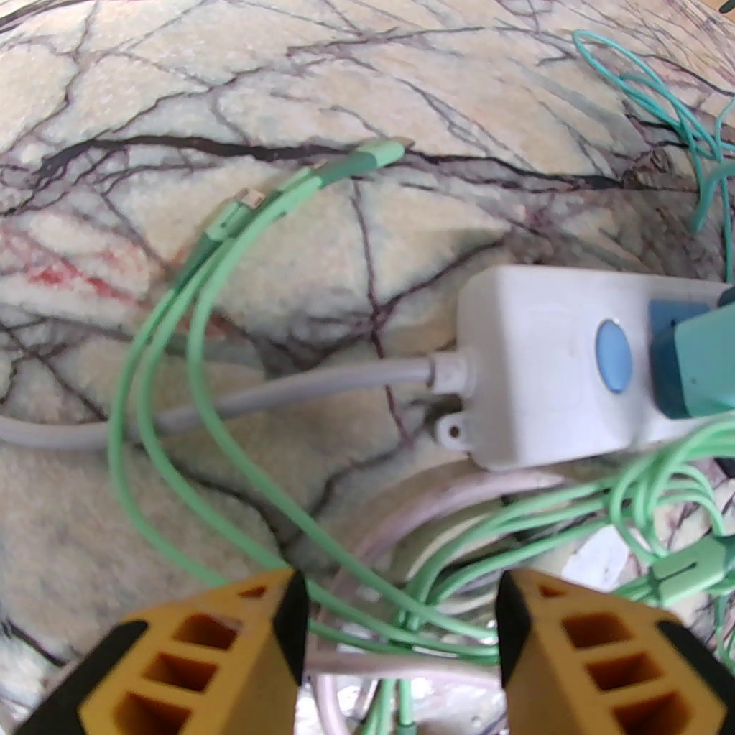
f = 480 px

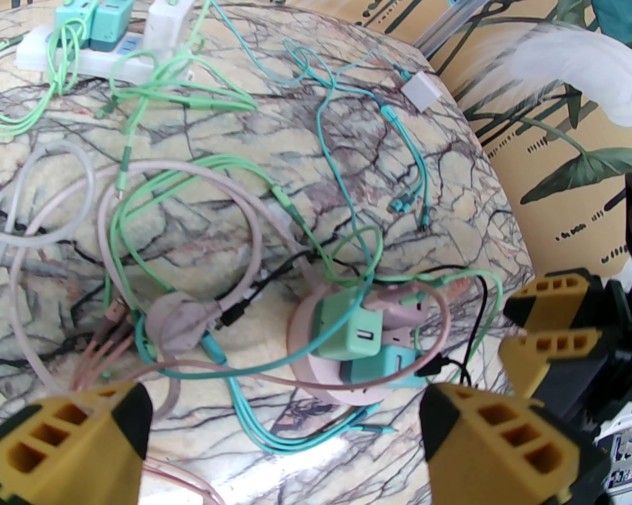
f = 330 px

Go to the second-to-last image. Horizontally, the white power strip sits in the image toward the right.
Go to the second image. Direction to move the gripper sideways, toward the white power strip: left.
